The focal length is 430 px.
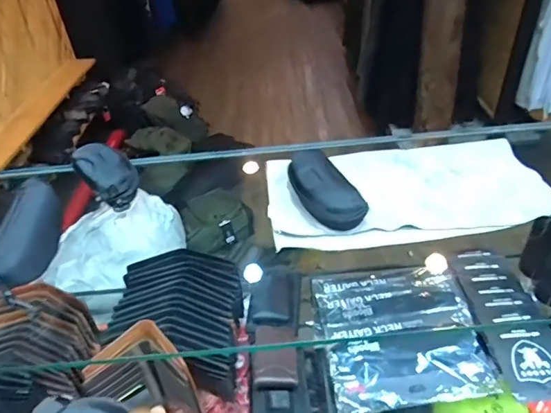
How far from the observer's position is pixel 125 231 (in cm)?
187.7

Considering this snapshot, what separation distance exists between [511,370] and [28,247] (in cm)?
73.3

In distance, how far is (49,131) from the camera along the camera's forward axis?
246.2 centimetres

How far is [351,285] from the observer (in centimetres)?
82.1

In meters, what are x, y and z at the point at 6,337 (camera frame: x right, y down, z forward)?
(-0.443, 0.216, 0.719)

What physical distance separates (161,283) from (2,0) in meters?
2.261

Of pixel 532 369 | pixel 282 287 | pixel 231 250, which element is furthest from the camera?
pixel 231 250

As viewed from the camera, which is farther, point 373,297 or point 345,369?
point 373,297

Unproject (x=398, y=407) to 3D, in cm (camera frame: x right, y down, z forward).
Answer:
(19.0, 31.1, 66.7)

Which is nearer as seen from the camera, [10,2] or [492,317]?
[492,317]

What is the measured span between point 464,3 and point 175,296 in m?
2.417

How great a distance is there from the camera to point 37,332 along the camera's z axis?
721 millimetres

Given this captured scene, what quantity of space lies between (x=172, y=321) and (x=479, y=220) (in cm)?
50.3

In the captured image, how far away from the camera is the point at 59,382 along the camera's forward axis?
25.72 inches

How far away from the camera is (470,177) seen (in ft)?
2.052

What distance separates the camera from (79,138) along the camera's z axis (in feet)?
8.468

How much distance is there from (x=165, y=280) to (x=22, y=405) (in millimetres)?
278

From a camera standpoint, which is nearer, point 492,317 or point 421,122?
point 492,317

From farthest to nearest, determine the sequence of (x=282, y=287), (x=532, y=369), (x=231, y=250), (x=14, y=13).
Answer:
1. (x=14, y=13)
2. (x=231, y=250)
3. (x=282, y=287)
4. (x=532, y=369)

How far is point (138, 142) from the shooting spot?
8.686 feet

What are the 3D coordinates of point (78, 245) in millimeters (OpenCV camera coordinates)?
(-834, 166, 1846)

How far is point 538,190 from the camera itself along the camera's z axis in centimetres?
57.0

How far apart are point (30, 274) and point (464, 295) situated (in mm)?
703
